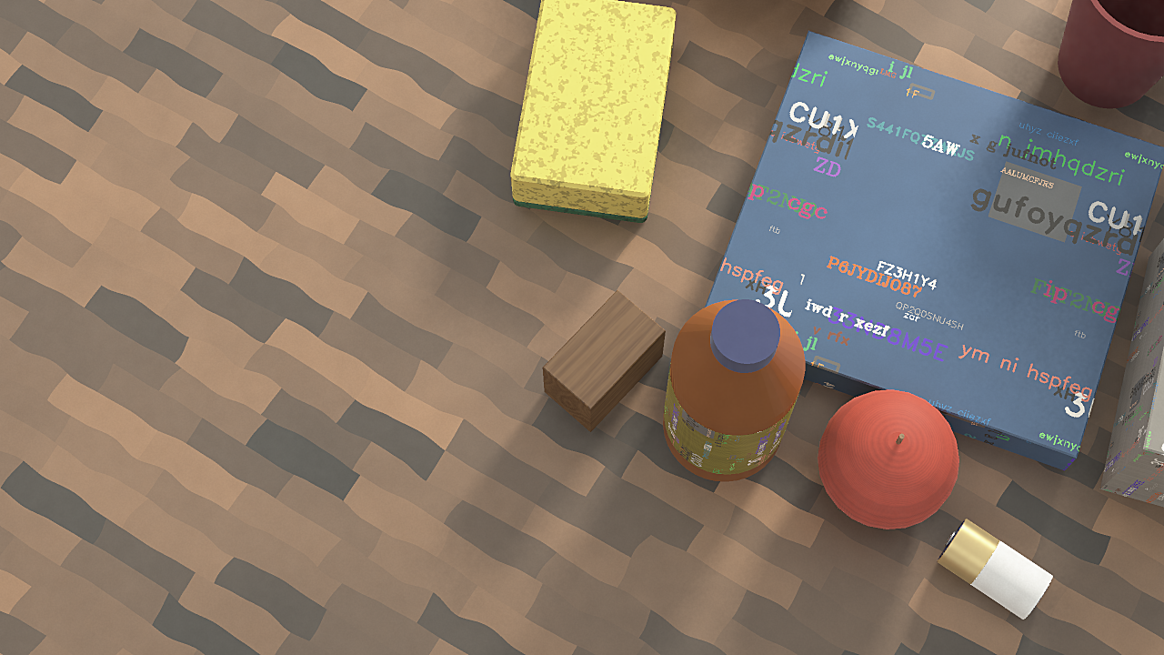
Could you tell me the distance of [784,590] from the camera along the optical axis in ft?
2.985

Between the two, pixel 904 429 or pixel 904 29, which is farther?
pixel 904 29

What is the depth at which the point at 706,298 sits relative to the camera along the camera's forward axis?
96.1 cm

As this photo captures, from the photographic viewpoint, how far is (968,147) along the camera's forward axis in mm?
961

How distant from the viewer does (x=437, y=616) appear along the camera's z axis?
2.973ft

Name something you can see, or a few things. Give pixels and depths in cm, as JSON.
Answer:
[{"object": "battery", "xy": [995, 569], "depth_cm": 88.8}, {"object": "sponge", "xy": [593, 108], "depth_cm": 95.6}]

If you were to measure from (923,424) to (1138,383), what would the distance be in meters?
0.117

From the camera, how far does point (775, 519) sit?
3.024 feet

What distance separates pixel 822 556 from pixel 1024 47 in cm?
31.0

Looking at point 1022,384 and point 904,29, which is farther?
point 904,29

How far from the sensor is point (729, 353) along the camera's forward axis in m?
0.800

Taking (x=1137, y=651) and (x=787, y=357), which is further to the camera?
(x=1137, y=651)

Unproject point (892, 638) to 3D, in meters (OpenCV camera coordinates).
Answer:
(0.153, 0.153, 0.902)

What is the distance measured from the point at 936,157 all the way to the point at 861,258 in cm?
7.0

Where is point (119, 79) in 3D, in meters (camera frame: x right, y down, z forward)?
(-0.253, -0.136, 1.004)

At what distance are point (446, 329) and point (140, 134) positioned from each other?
0.664ft

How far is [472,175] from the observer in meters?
0.985

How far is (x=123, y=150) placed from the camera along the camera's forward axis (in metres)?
0.990
